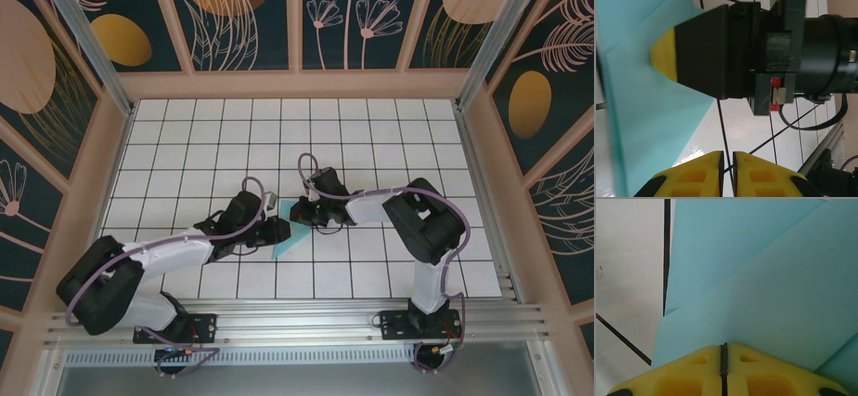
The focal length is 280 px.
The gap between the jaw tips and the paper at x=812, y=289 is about 40 mm.
